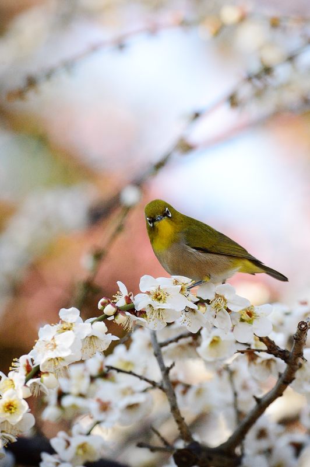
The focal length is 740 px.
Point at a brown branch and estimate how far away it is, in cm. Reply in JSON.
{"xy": [171, 391], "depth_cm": 48.8}
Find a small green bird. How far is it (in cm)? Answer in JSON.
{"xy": [197, 247], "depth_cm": 58.0}
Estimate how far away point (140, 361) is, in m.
0.553
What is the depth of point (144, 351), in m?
0.555
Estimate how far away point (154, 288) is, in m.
0.424
